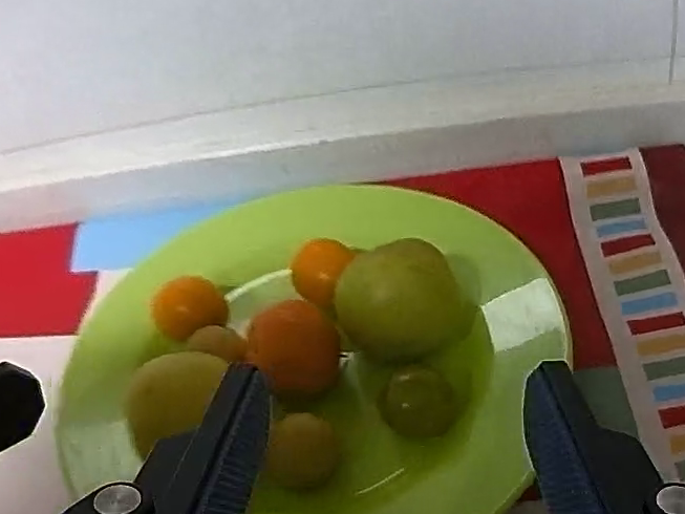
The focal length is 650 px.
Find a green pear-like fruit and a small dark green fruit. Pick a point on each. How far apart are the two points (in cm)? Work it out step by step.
Green pear-like fruit: pixel (400, 300), depth: about 24.6 cm
Small dark green fruit: pixel (418, 402), depth: about 22.7 cm
Difference across the image: about 3.6 cm
Depth difference = 24.6 - 22.7 = 1.9 cm
Straight-line distance = sqrt(difference across the image^2 + depth difference^2) = sqrt(3.6^2 + 1.9^2) = 4.1 cm
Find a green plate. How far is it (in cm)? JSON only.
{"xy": [470, 489], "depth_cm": 20.4}
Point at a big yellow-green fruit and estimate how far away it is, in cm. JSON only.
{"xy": [174, 391], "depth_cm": 21.1}
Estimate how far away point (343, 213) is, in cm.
33.3
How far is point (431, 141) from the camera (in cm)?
34.6
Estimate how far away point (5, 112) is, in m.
0.35
